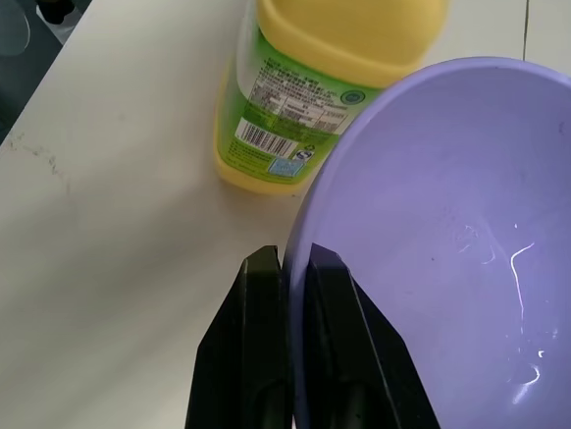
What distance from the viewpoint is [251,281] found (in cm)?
7.2

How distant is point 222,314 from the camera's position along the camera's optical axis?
69mm

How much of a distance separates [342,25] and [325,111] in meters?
0.04

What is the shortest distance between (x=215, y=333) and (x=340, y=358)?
0.02m

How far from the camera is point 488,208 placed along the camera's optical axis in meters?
0.14

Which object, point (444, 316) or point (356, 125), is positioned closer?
point (356, 125)

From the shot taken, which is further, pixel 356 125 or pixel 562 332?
pixel 562 332

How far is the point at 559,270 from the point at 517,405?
52 millimetres

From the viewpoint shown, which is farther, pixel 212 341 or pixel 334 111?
pixel 334 111

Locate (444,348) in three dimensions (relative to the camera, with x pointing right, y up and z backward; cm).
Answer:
(5.5, -4.7, -13.5)

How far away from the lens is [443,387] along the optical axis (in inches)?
5.25

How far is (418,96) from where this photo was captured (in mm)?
100

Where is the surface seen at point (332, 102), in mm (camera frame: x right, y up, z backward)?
(18, 43, -151)

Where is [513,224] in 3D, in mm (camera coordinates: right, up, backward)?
(84, -4, -145)

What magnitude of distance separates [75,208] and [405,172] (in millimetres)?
180

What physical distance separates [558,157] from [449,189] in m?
0.04

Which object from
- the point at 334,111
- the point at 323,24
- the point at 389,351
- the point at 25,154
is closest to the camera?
the point at 389,351

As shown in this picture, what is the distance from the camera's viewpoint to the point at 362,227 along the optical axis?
125 millimetres

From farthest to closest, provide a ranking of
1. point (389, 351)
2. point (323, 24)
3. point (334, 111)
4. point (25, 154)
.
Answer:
point (25, 154) → point (334, 111) → point (323, 24) → point (389, 351)

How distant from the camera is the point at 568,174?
0.440 ft

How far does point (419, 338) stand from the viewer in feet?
0.43

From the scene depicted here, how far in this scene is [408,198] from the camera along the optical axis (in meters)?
0.13

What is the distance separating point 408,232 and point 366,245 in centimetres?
1.7
